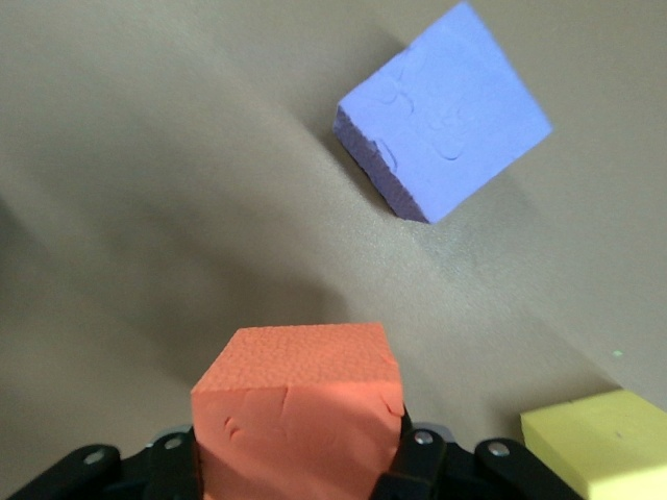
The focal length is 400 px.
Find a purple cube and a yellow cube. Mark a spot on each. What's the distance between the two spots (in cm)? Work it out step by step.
Purple cube: at (442, 109), depth ≈ 14.8 cm
Yellow cube: at (604, 449), depth ≈ 18.5 cm
Offset across the image ≈ 16.7 cm
Depth offset = 18.5 - 14.8 = 3.7 cm
Total distance = sqrt(offset across the image^2 + depth offset^2) = sqrt(16.7^2 + 3.7^2) = 17.1 cm
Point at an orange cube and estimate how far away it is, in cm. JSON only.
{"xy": [297, 402], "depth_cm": 10.8}
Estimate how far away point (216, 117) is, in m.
0.198
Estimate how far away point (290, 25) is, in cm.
19.5
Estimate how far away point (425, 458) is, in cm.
10.3
